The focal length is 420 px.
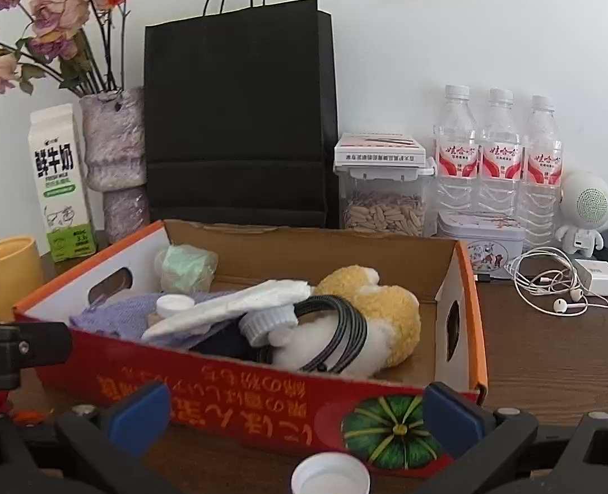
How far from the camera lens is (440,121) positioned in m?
0.526

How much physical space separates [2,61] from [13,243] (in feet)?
0.879

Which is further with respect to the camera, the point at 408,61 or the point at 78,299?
the point at 408,61

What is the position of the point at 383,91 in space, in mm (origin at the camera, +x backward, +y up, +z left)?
(-554, 221, -111)

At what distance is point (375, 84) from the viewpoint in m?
0.554

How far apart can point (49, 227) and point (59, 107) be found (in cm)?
18.6

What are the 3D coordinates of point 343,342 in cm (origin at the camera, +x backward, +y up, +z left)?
(-26.6, -6.2, -2.6)

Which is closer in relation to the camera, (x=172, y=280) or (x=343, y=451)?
(x=343, y=451)

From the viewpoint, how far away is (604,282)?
403 mm

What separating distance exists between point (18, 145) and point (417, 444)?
3.050 ft

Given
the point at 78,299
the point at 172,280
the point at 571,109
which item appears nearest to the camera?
the point at 78,299

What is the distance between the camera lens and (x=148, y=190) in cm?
59.7

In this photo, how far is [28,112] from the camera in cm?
70.2

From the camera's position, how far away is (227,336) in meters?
0.282

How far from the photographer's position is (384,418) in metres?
0.195

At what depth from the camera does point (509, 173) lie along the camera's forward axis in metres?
0.501

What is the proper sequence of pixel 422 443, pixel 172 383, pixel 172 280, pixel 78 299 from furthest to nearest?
pixel 172 280
pixel 78 299
pixel 172 383
pixel 422 443

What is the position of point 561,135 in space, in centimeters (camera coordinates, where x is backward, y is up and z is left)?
(-50.5, 16.9, -36.9)

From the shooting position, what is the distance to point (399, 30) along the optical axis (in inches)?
20.47

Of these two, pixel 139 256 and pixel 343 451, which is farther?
pixel 139 256

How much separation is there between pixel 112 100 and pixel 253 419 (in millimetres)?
490

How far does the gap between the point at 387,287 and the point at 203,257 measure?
0.631ft

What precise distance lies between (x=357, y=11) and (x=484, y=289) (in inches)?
16.19
